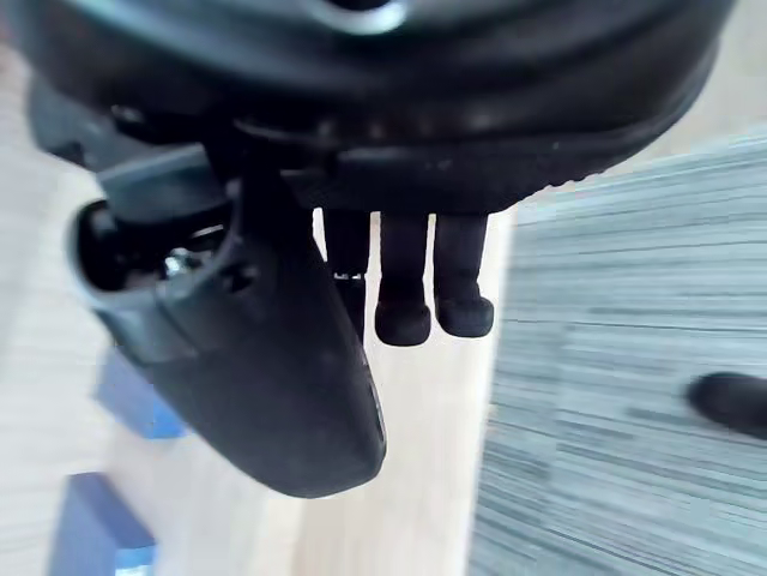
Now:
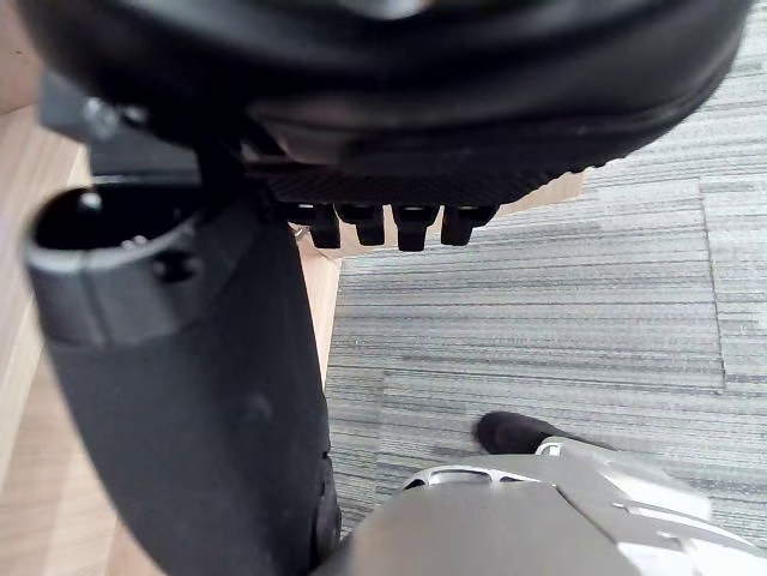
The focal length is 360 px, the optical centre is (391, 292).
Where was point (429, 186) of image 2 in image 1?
on the gripper
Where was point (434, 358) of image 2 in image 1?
[633, 310]
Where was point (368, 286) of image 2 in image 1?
[546, 234]
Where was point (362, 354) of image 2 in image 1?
[539, 307]
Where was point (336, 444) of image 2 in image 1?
[512, 396]
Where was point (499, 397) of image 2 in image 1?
[726, 356]
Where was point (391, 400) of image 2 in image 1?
[575, 355]
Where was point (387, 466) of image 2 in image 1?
[573, 424]
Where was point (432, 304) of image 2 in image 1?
[628, 249]
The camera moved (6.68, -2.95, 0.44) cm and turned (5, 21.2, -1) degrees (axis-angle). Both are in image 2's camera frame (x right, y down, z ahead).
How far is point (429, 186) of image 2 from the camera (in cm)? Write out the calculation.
Match in image 1: it moves with the camera, so can't triangulate
Depth by eye ≈ 7.0 cm
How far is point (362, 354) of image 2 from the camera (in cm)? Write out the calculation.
Match in image 1: (539, 307)
Lens distortion: small
Corrected for the turn = (539, 307) rotated by (-5, -21.2, 1) degrees = (398, 338)
Disparity in x = 398 − 362 = 36 px
Pixels from centre = 398 − 391 = 7 px
Depth = (focal length × move right − pixels from centre × move ahead) / disparity = (360 × 6.68 − 7 × 0.44) / 36 = (2404.8 − 3.08) / 36 = 2401.72 / 36 = 66.7 cm
